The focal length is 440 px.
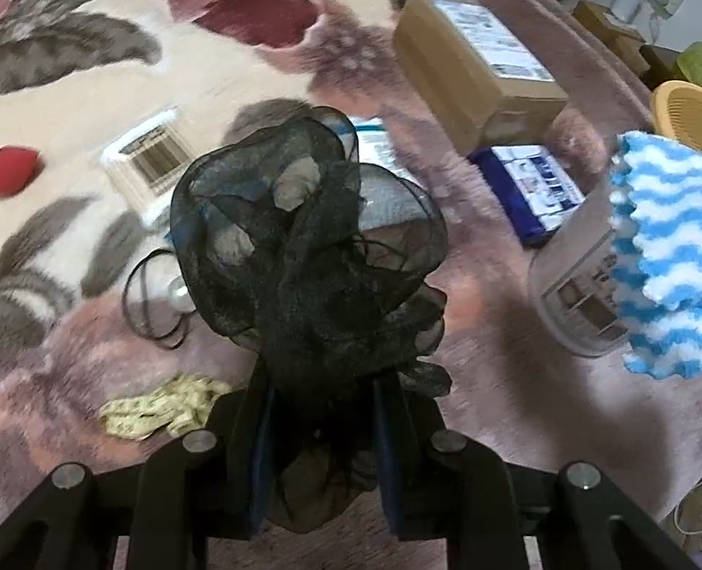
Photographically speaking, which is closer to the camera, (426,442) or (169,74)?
(426,442)

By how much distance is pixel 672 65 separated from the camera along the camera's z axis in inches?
34.16

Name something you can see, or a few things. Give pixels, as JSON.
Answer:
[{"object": "ruffled black mesh scrunchie", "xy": [305, 257]}]

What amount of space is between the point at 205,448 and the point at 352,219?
56 mm

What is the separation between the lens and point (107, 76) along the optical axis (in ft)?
1.106

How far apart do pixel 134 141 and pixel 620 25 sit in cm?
170.5

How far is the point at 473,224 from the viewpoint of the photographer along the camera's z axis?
1.087ft

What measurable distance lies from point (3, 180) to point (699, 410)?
1.985 ft

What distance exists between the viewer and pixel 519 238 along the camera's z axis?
1.141 feet

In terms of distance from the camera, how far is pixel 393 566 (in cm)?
20.7

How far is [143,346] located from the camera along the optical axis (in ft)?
0.861

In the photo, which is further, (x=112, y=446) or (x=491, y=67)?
(x=491, y=67)

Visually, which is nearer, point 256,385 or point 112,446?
point 256,385

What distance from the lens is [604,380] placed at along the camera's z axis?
29.2 cm

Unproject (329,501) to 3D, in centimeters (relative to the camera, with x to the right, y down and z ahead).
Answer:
(-0.5, 5.7, 10.7)

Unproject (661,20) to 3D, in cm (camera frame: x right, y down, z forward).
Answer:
(118.2, -94.8, 113.7)

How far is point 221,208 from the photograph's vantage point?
3.95 inches

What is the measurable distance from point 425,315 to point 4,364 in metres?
0.281
